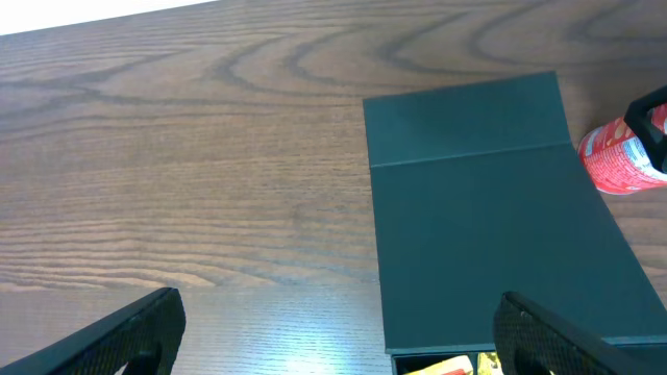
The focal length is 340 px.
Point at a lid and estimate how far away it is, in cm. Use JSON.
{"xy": [496, 225], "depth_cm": 29.7}
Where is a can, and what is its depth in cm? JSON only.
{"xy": [621, 151], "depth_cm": 27.0}
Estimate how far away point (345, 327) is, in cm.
34.3
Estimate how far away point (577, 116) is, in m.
0.34
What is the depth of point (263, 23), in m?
0.41
